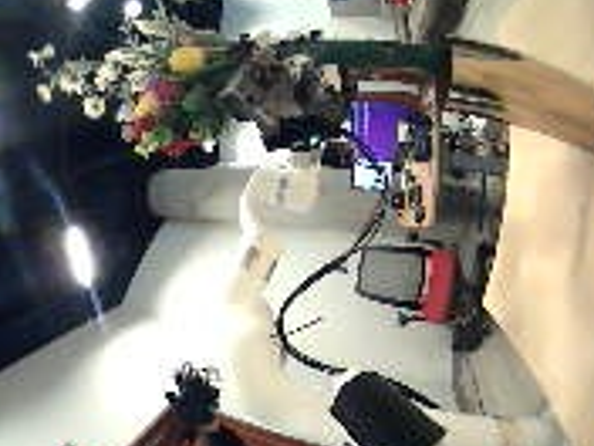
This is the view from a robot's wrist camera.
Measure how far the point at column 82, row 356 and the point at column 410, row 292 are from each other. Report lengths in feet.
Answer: 9.6
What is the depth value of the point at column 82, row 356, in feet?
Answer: 5.3
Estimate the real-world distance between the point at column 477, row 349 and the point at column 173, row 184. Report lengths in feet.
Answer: 11.0
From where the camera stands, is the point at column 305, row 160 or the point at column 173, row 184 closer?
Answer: point at column 305, row 160
